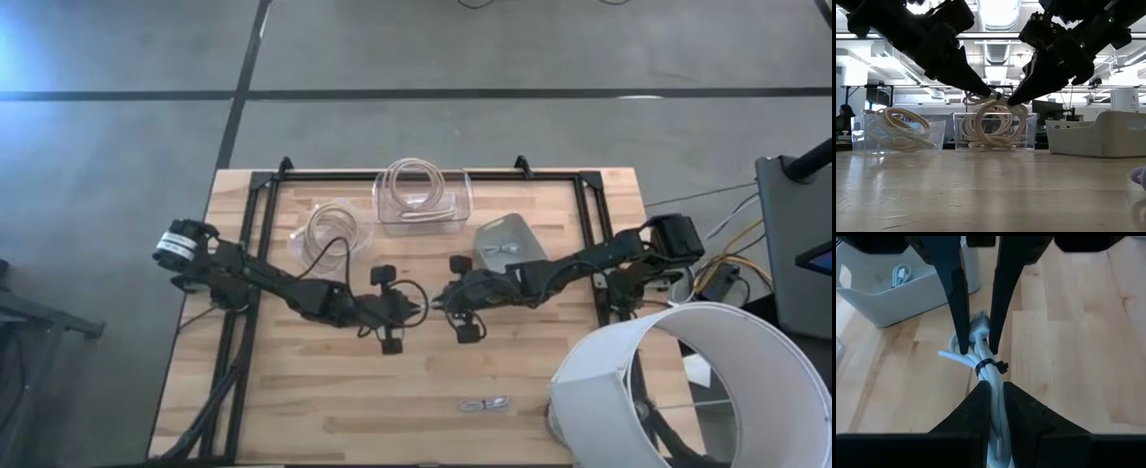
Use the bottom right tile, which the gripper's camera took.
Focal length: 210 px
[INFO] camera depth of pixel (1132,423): 0.183 metres.
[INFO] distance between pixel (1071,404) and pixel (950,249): 0.167 metres.
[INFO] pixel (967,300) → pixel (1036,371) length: 0.123 metres.
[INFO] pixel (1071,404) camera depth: 0.199 metres.
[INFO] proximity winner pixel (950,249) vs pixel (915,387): Pixel (950,249).
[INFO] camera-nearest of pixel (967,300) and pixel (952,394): Pixel (967,300).
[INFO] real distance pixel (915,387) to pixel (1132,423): 0.214 metres.
